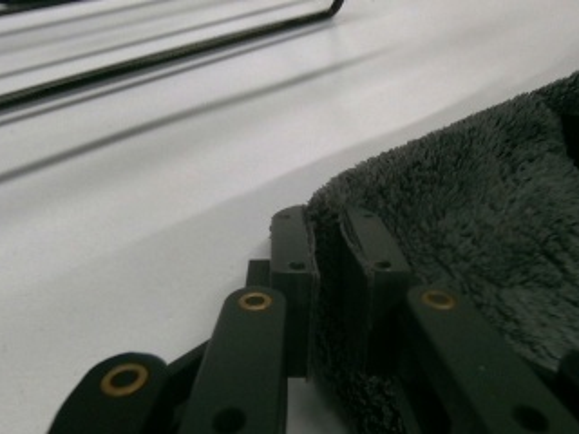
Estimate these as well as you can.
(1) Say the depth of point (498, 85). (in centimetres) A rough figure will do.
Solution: 18
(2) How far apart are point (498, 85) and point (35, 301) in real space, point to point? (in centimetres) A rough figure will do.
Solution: 20
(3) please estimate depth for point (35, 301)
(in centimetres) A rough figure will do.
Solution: 10
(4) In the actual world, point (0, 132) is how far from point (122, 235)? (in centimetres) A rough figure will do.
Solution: 5
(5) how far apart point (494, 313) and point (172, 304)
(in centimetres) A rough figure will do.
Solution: 8
